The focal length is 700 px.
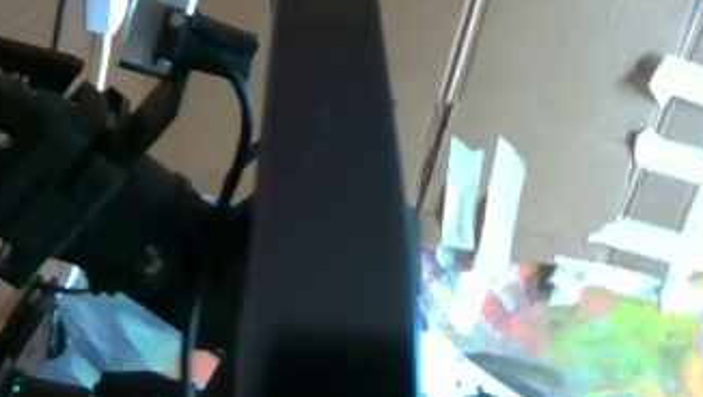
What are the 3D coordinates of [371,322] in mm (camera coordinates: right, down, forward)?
(1, 10, 59)

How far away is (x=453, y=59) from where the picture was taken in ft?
3.322

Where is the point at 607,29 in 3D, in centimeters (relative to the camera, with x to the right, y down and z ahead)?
(35.9, -24.2, 101.2)

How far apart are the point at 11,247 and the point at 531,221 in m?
0.969

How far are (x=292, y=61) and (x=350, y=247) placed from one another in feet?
0.085

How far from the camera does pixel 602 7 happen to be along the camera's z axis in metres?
1.000

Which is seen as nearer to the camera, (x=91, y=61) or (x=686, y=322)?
(x=91, y=61)

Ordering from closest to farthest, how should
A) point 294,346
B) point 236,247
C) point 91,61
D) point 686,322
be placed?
point 294,346 → point 236,247 → point 91,61 → point 686,322

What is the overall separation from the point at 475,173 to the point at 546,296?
10.06 inches

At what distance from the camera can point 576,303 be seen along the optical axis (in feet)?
3.948

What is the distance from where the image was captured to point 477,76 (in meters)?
1.027

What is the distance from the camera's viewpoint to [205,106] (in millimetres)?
1004

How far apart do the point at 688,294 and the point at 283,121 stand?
1.271 meters

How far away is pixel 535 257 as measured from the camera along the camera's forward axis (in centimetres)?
116.3

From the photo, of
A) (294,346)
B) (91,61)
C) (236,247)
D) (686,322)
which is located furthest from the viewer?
(686,322)

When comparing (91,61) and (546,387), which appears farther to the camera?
(546,387)

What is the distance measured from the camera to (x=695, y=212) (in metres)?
1.146

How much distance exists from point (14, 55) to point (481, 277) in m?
0.970

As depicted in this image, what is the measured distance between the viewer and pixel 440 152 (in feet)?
3.521

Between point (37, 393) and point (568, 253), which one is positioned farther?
point (568, 253)

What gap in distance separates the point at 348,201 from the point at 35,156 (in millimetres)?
210

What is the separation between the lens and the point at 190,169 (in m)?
1.045

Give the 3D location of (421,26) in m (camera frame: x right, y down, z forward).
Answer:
(0.097, -0.244, 0.990)
